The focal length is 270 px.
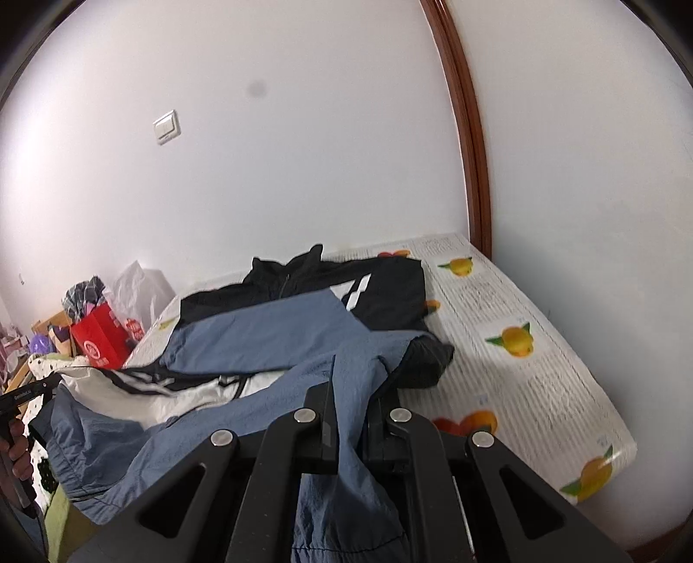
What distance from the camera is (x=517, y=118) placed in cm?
37.0

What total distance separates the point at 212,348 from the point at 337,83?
66.2cm

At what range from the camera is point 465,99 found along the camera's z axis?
496mm

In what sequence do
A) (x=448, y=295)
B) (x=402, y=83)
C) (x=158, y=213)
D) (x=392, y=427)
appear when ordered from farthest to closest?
(x=158, y=213)
(x=402, y=83)
(x=448, y=295)
(x=392, y=427)

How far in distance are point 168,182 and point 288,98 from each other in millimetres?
427

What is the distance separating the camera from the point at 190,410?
32.0 cm

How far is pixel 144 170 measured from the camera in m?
0.58

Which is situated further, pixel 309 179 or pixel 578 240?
pixel 309 179

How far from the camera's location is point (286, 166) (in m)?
0.62

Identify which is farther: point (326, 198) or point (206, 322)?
point (326, 198)

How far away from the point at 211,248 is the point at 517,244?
82.7 centimetres

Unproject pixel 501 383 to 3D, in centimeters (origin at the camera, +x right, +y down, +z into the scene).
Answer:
(18.5, 11.2, 28.1)

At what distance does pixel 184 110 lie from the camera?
0.51 meters

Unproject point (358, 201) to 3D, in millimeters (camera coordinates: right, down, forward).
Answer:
(18, -235, 673)

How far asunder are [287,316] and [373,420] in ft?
1.36

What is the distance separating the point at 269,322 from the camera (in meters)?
0.47

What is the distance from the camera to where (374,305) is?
0.45 meters

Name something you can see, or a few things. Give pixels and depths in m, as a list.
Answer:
- jacket (276, 329): 0.446 m
